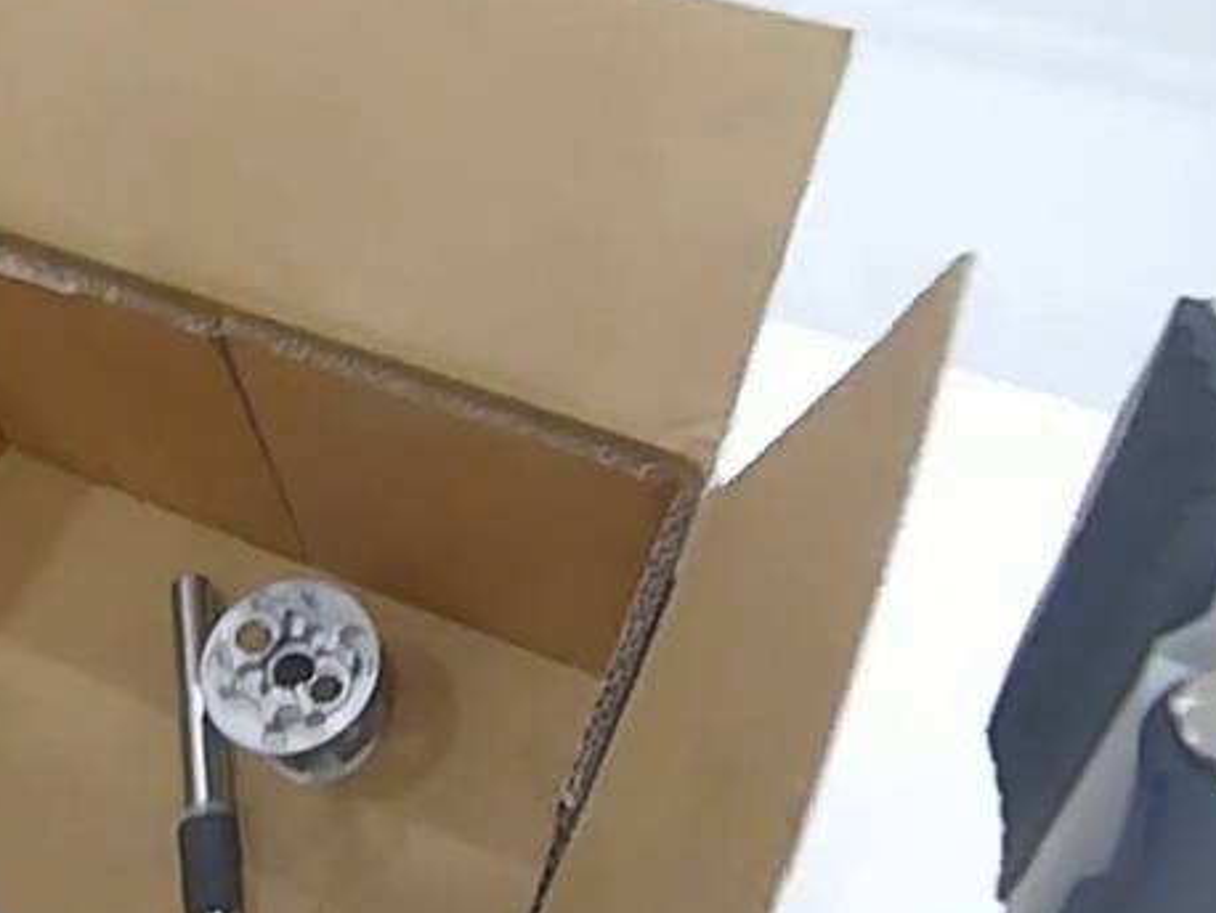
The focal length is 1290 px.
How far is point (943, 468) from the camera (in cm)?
49.9
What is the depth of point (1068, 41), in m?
1.529
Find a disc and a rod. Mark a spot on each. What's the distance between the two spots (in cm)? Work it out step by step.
Disc: pixel (296, 678), depth ~ 43.7 cm
Rod: pixel (208, 842), depth ~ 41.6 cm
Offset in the image plane ~ 5.1 cm
Depth offset = 43.7 - 41.6 = 2.1 cm
Straight-line distance = sqrt(offset in the image plane**2 + depth offset**2) = sqrt(5.1**2 + 2.1**2) = 5.5 cm
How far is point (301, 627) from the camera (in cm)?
43.5
